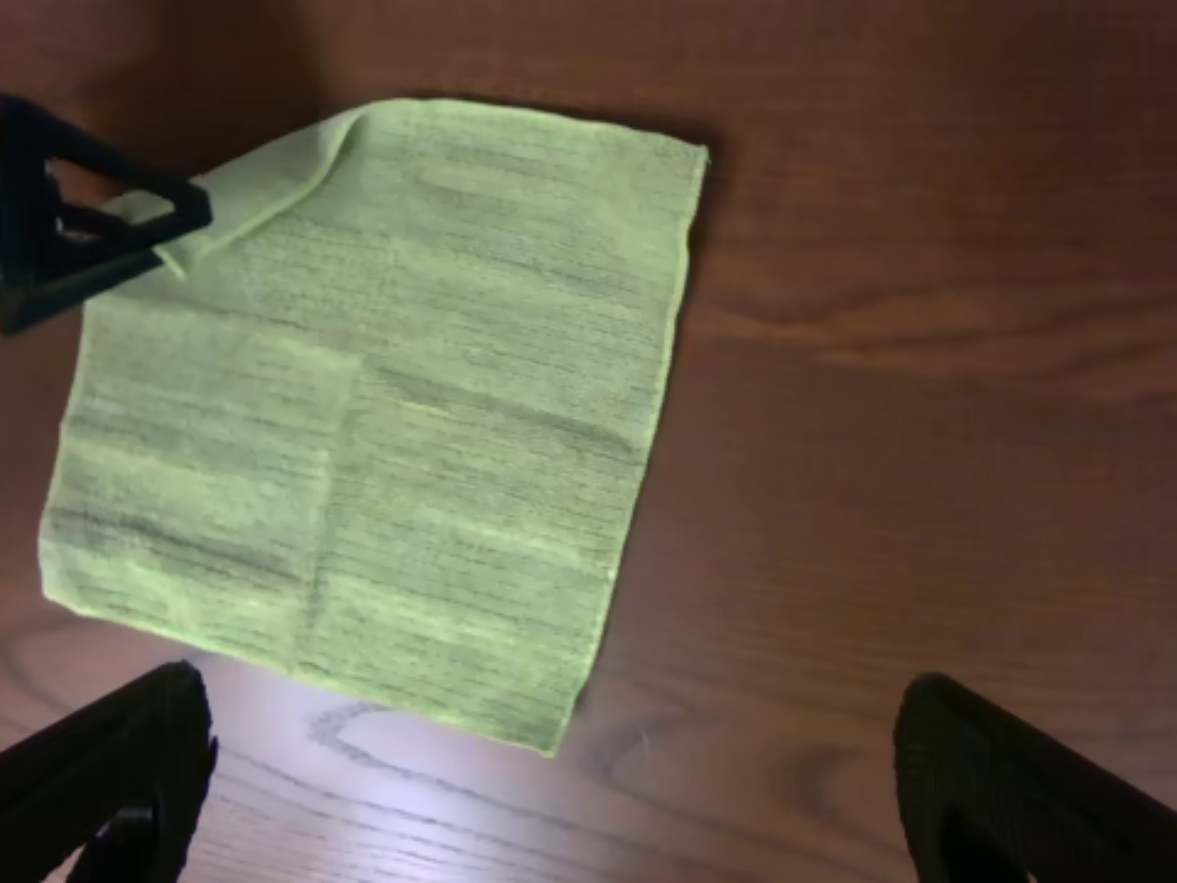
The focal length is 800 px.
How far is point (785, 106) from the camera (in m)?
0.375
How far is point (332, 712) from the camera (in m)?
0.410
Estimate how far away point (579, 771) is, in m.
0.394
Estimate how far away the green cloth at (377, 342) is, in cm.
40.7
